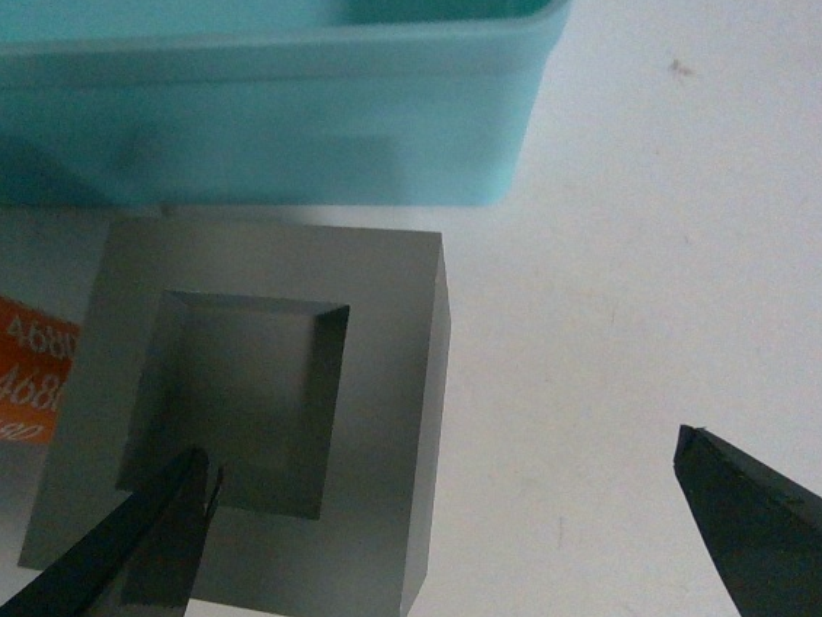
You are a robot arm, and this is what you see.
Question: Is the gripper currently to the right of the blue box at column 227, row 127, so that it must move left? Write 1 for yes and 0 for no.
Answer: 1

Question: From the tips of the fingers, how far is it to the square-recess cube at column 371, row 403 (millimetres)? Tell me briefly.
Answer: About 31mm.

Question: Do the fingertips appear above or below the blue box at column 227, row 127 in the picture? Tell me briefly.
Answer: The fingertips appear below the blue box at column 227, row 127 in the picture.

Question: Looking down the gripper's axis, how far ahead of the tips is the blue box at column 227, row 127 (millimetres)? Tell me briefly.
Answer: Something like 107mm.

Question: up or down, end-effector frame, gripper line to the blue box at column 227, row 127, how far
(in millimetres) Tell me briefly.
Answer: 33mm up in the wrist view.

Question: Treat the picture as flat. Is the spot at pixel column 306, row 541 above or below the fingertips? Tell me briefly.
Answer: The spot at pixel column 306, row 541 appears below the fingertips in the picture.

